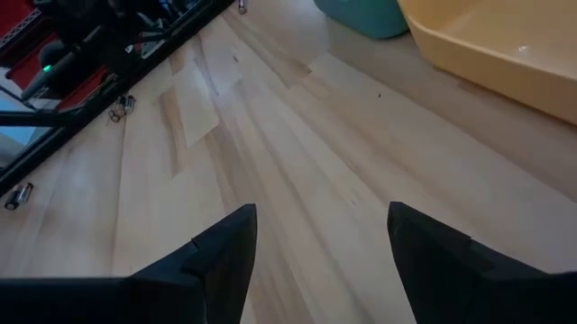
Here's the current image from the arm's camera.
> Give me the direct distance from the surface at <358, 268> to the surface at <342, 67>. (in mm) Answer in JSON.
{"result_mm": 162}
> Give me the direct distance from the surface at <368, 17> to the surface at <559, 80>. (in mm) Answer in JSON.
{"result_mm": 137}
> Give me the direct distance from the surface at <365, 249> to the surface at <561, 72>. (in mm) Answer in JSON.
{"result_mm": 103}
> camera-to-surface at <342, 67> minus camera-to-surface at <559, 80>, in mm? Answer in JSON.
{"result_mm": 133}
